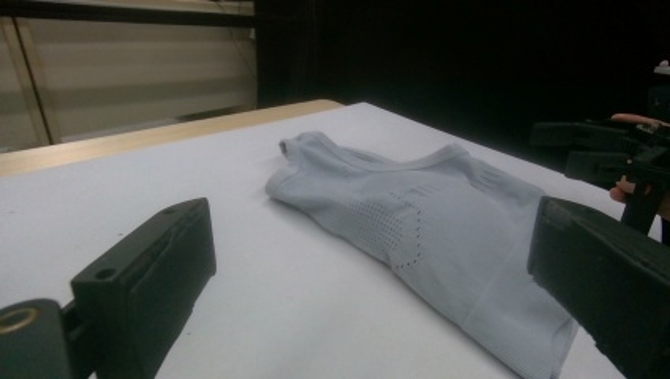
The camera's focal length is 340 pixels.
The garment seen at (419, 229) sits 26.2 cm from the camera.
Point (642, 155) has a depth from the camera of 27.9 cm.
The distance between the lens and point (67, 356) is 4.7 cm.
